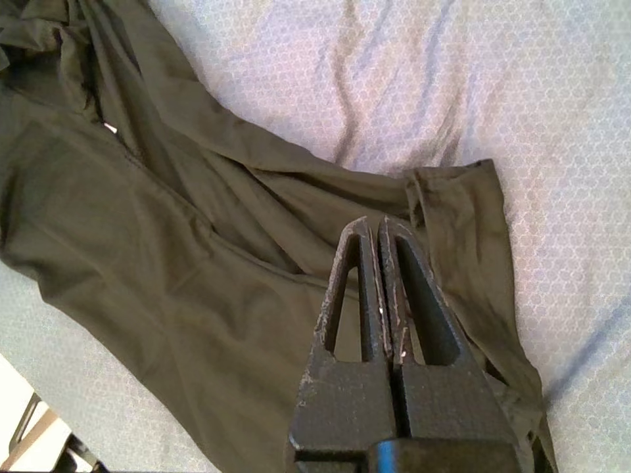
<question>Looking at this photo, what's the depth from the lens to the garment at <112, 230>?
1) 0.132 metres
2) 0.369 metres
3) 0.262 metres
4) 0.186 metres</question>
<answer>2) 0.369 metres</answer>
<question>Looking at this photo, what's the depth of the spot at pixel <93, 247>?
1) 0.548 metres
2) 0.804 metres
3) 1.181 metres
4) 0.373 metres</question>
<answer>4) 0.373 metres</answer>
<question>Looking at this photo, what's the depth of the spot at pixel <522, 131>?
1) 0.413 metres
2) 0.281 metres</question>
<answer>2) 0.281 metres</answer>
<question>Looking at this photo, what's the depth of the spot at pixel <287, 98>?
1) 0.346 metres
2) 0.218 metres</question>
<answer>1) 0.346 metres</answer>
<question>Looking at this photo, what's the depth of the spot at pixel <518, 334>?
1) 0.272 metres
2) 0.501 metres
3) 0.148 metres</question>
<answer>1) 0.272 metres</answer>
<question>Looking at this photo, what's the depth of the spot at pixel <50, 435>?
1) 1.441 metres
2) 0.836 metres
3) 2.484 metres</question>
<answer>2) 0.836 metres</answer>
